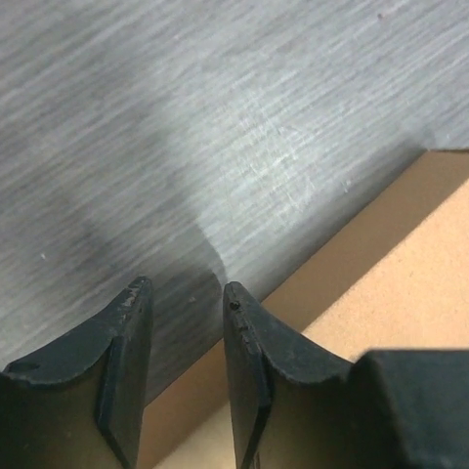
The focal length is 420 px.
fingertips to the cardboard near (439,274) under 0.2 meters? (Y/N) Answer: Y
